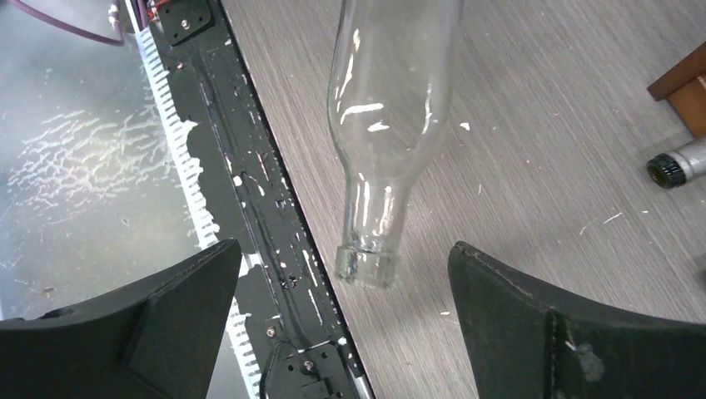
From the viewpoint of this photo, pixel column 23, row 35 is 55.5cm away.
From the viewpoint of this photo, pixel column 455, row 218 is 35.1cm away.
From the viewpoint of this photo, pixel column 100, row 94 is 49.6cm away.
